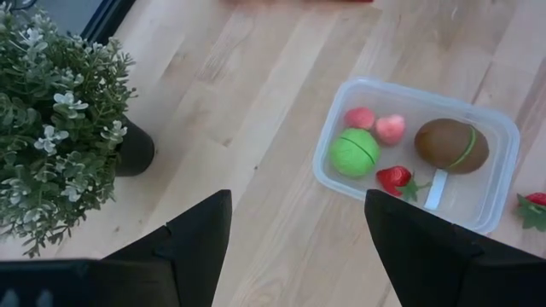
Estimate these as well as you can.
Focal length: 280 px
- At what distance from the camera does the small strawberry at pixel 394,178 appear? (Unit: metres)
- 0.284 m
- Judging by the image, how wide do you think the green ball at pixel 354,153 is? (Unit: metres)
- 0.052 m
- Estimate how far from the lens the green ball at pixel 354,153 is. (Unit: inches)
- 11.2 in
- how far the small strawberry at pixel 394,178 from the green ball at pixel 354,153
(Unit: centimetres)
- 4.9 cm
